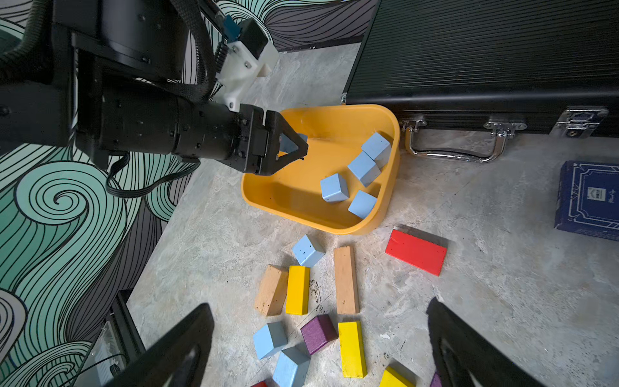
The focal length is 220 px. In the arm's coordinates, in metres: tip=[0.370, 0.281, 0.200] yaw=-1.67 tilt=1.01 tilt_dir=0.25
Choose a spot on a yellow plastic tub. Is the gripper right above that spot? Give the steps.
Yellow plastic tub: pixel (338, 128)
Where the gripper would land: (398, 310)
Gap right in the image ~ -0.045 m
Gap up in the image ~ 0.241 m
Image right, in the arm's axes = (cos(yaw), sin(yaw)) = (cos(-1.67), sin(-1.67)) = (-0.099, -0.995)
Image up, in the arm's axes = (-sin(yaw), cos(yaw)) = (0.995, -0.099)
Move = gap right * image right + gap up * image up = -0.045 * (-0.099, -0.995) + 0.241 * (0.995, -0.099) = (0.244, 0.021) m
New position = tip + move = (0.370, 0.281) + (0.244, 0.021) = (0.614, 0.302) m
Distance to move = sqrt(0.244**2 + 0.021**2) = 0.245 m
Lined up (within 0.02 m)? 0.245 >= 0.02, so no
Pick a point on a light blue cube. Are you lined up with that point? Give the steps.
Light blue cube: pixel (293, 362)
Where the gripper would land: (398, 310)
Gap right in the image ~ -0.124 m
Gap up in the image ~ -0.051 m
Image right, in the arm's axes = (cos(yaw), sin(yaw)) = (cos(-1.67), sin(-1.67)) = (-0.099, -0.995)
Image up, in the arm's axes = (-sin(yaw), cos(yaw)) = (0.995, -0.099)
Move = gap right * image right + gap up * image up = -0.124 * (-0.099, -0.995) + (-0.051) * (0.995, -0.099) = (-0.038, 0.128) m
New position = tip + move = (0.370, 0.281) + (-0.038, 0.128) = (0.332, 0.409) m
Distance to move = sqrt((-0.038)**2 + 0.128**2) = 0.134 m
Lined up (within 0.02 m)? 0.134 >= 0.02, so no
